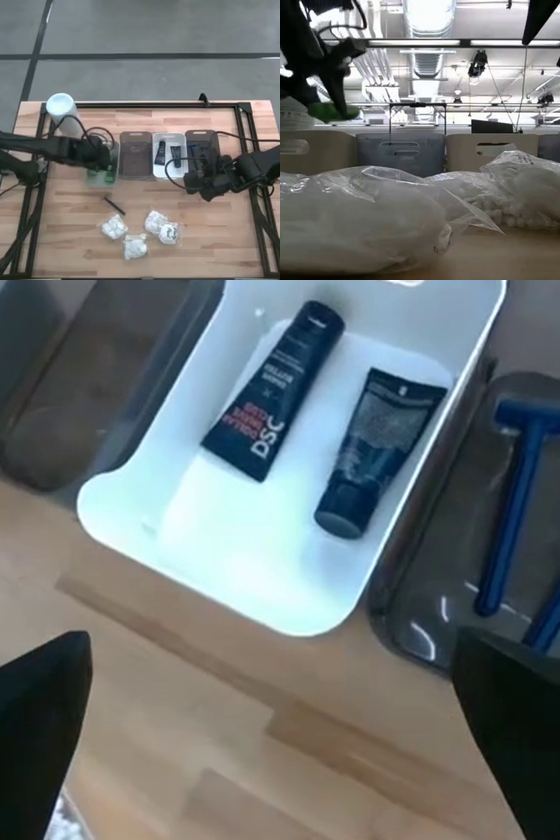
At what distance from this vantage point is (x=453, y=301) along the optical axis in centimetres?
28.0

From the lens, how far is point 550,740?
8.3cm

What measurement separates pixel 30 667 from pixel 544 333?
30.8 centimetres

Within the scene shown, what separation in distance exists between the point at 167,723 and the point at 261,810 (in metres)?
0.069

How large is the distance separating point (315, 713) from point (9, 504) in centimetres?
23.9

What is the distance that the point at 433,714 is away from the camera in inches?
11.19

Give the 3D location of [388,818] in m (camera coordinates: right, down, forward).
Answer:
(0.054, 0.128, 0.274)

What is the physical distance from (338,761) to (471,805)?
6.6 centimetres

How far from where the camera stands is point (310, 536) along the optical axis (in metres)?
0.312

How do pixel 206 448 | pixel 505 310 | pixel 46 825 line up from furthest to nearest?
pixel 206 448
pixel 505 310
pixel 46 825

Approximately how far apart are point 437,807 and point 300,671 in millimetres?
94

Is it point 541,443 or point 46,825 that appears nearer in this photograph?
point 46,825

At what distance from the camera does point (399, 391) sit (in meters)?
0.323

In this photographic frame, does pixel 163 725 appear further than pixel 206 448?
No

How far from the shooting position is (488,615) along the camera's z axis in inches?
11.35

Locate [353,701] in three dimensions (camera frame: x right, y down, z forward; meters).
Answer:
(0.038, 0.074, 0.291)

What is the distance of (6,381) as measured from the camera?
355 millimetres

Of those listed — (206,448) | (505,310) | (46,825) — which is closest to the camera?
(46,825)

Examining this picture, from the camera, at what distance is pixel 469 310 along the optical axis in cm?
27.7

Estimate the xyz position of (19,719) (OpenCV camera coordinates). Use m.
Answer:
(-0.036, 0.022, 0.074)

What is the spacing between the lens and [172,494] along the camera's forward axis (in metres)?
0.328

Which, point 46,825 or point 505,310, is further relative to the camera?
point 505,310

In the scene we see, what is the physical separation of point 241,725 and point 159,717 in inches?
1.86
